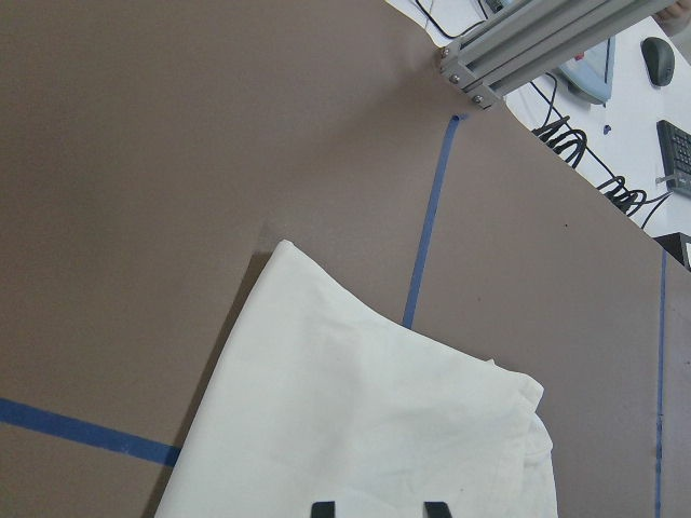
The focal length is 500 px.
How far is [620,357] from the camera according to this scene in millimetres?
562

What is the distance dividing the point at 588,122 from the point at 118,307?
0.812m

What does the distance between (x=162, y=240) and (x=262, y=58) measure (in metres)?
0.156

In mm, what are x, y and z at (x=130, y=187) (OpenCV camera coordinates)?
(-125, -43, 290)

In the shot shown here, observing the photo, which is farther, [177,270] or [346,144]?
[346,144]

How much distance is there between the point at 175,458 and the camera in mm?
276

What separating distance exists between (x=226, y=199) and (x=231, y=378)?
0.370 ft

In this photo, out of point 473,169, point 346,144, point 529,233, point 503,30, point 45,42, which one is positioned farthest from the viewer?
point 529,233

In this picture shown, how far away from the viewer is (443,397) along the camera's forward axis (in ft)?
1.301

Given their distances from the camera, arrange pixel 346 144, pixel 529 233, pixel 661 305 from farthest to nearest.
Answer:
pixel 661 305, pixel 529 233, pixel 346 144

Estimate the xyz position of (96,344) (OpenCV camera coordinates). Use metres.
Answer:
(-0.131, 0.044, 0.264)

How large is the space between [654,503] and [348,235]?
0.474m

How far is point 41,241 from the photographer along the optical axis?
25.9 centimetres

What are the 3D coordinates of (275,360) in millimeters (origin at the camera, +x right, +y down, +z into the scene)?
(-45, 63, 319)

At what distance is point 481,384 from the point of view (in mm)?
422

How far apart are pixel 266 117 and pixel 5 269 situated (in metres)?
0.187

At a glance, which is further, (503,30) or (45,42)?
(503,30)

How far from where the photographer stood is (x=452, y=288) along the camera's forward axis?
0.429 m

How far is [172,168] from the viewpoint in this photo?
12.07 inches

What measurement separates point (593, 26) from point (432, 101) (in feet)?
0.453

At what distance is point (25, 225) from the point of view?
256mm

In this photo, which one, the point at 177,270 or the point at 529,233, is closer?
the point at 177,270

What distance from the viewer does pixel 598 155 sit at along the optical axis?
83.2 cm
